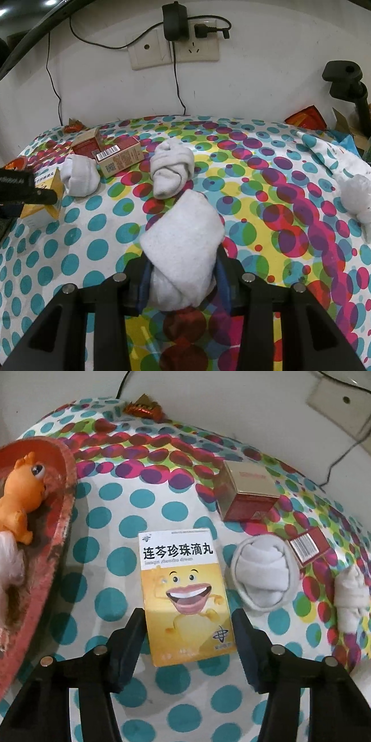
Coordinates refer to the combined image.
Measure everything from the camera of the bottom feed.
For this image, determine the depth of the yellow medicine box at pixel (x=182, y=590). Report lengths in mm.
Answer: 114 mm
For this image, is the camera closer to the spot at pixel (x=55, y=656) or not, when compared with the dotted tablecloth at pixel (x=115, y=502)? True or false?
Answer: true
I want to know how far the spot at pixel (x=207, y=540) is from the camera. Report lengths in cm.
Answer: 13.0 cm
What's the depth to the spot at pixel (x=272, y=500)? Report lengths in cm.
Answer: 15.2 cm
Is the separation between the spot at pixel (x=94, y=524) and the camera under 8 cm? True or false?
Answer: false
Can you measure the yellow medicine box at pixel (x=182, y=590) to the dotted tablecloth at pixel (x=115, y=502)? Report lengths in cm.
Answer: 11.0 cm
